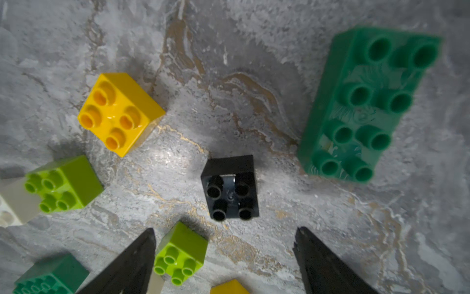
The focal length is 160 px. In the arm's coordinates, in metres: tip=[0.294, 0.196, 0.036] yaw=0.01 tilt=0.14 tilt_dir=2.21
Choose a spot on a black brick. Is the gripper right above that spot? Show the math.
Black brick: pixel (230, 188)
Where the gripper would land: (230, 222)
Error right in the image ≈ 0.000 m
Error up in the image ≈ 0.025 m
Image right, in the arm's axes = (cos(yaw), sin(yaw)) = (cos(0.01), sin(0.01)) = (1.000, 0.010)
Image up, in the arm's axes = (-sin(yaw), cos(yaw)) = (-0.010, 1.000)
Move = error right × image right + error up × image up = 0.000 × (1.000, 0.010) + 0.025 × (-0.010, 1.000) = (0.000, 0.025) m
Target = tip + move = (0.294, 0.196) + (0.000, 0.025) = (0.294, 0.221) m
Distance to move = √(0.000² + 0.025²) = 0.025 m
Lined up (within 0.02 m)? 0.025 ≥ 0.02, so no
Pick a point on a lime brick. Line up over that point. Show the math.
Lime brick: pixel (180, 251)
Where the gripper would land: (230, 222)
Error right in the image ≈ -0.037 m
Error up in the image ≈ -0.032 m
Image right, in the arm's axes = (cos(yaw), sin(yaw)) = (cos(0.01), sin(0.01)) = (1.000, 0.010)
Image up, in the arm's axes = (-sin(yaw), cos(yaw)) = (-0.010, 1.000)
Move = error right × image right + error up × image up = -0.037 × (1.000, 0.010) + (-0.032) × (-0.010, 1.000) = (-0.037, -0.032) m
Target = tip + move = (0.294, 0.196) + (-0.037, -0.032) = (0.257, 0.164) m
Distance to move = √((-0.037)² + (-0.032)²) = 0.049 m
Lined up to begin with (within 0.02 m)? 0.049 ≥ 0.02, so no
